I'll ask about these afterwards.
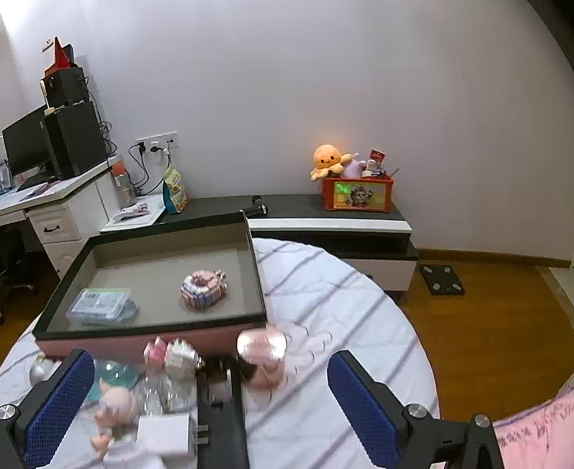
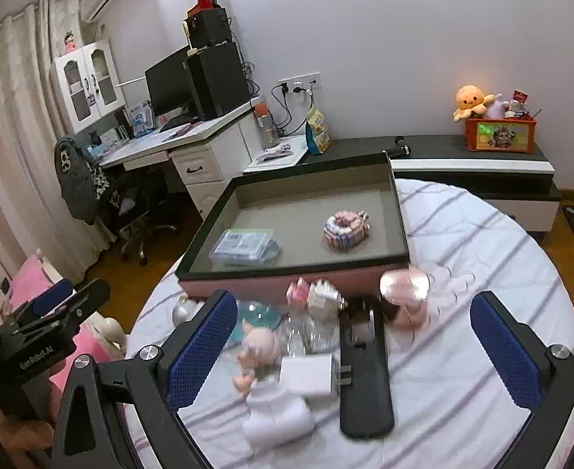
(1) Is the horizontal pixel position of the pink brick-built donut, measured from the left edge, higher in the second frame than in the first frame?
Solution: Yes
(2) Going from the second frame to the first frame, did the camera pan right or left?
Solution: Right
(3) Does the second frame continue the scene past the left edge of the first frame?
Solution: Yes
